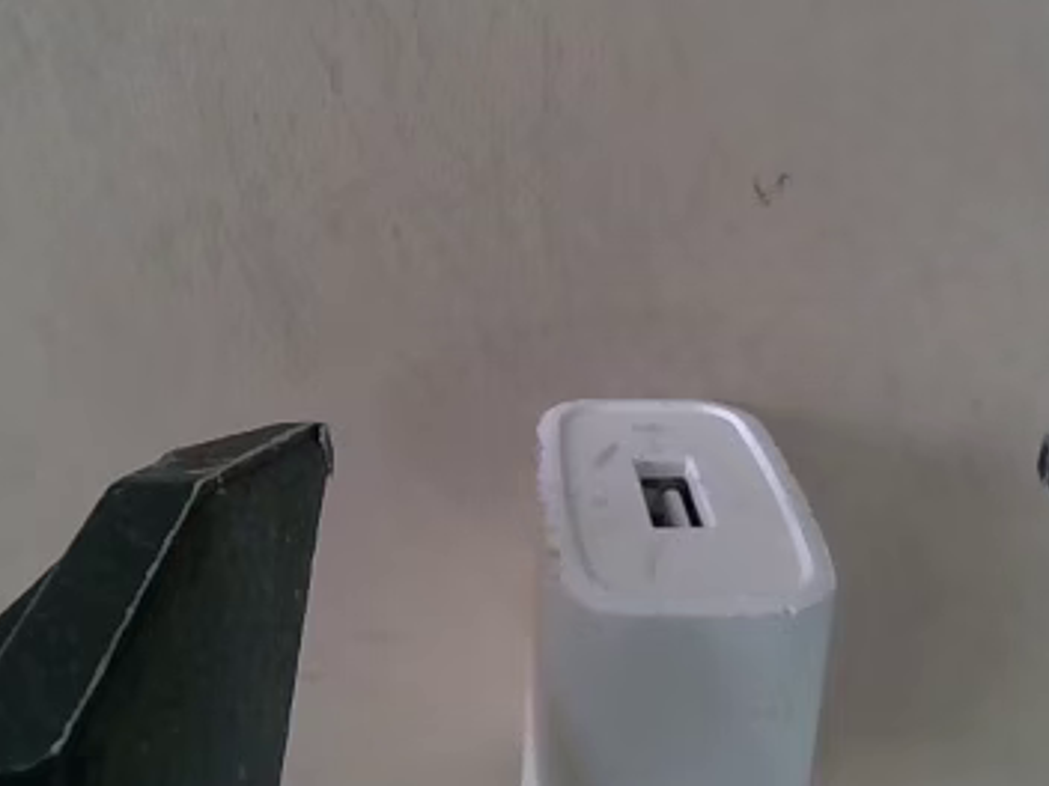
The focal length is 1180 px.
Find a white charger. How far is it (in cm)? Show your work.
Location: (683, 620)
Opposite edges: (532, 707), (815, 721)
Size in the image = √((815 - 532)² + (721 - 707)²) = 283 px
Physical size ≈ 2.2 cm
Distance from the camera = focal length × physical size / size in the image = 1180 × 2.2 / 283 = 9.2 cm
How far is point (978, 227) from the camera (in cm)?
13.0
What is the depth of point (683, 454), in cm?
10.8
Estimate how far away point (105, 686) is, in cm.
6.2
